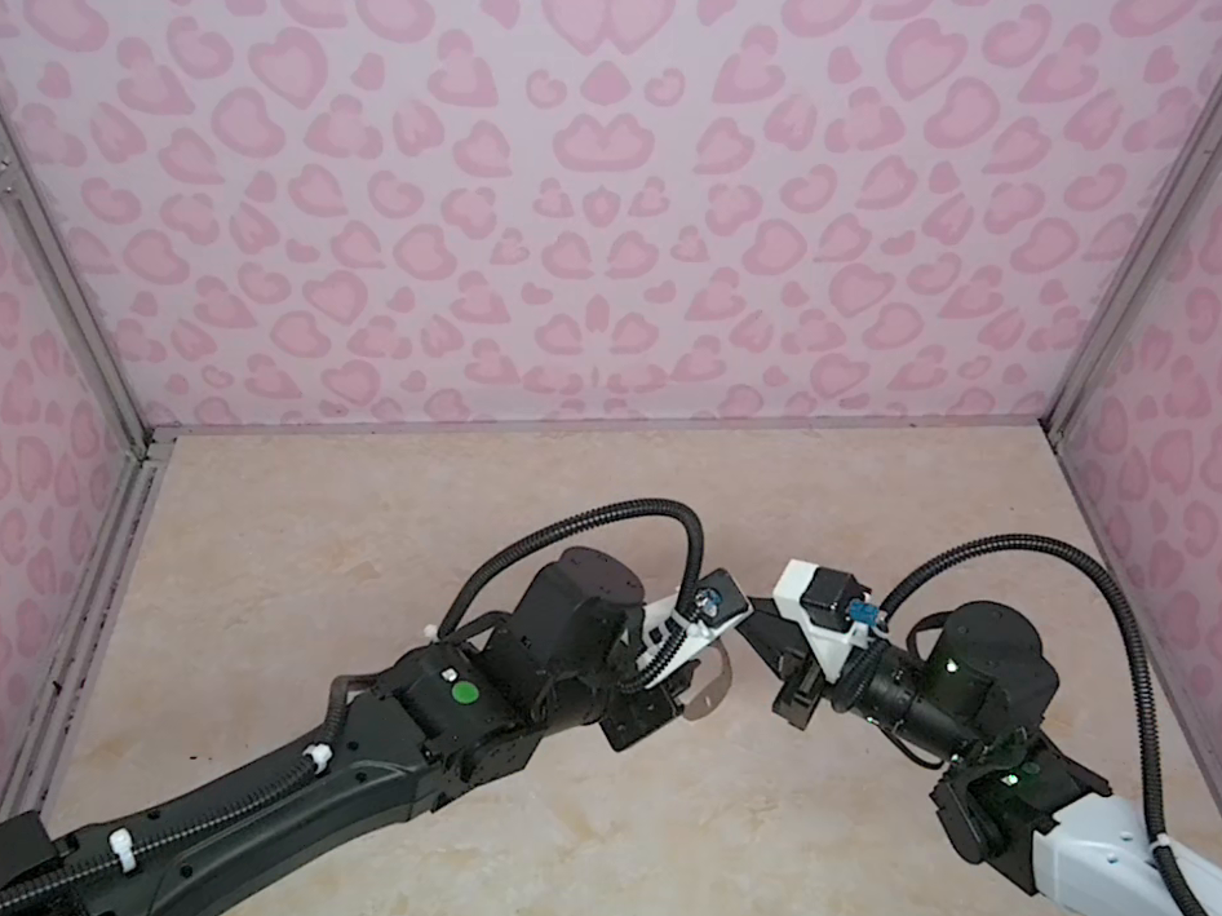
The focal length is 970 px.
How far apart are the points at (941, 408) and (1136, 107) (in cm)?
40.8
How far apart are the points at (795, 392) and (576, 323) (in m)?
0.301
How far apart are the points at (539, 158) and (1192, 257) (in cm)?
69.3
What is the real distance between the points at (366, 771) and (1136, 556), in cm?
100.4
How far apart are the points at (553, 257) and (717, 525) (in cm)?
35.8
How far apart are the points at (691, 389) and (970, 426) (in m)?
0.362
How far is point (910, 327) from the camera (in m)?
1.150
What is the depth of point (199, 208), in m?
1.022
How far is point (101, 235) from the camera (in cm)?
104.6
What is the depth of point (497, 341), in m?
1.162
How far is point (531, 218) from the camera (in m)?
1.043
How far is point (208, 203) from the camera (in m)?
1.019
